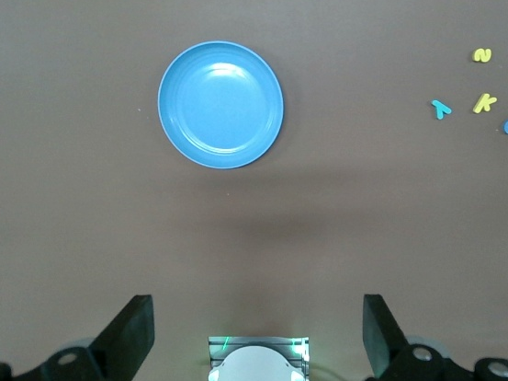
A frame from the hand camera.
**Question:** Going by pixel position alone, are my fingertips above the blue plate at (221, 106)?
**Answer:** no

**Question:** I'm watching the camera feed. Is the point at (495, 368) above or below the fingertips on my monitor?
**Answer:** below

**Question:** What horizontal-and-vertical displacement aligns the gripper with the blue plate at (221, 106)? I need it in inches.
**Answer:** 3.4 in left; 4.9 in up

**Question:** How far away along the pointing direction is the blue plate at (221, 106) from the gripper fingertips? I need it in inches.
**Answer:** 16.4 in

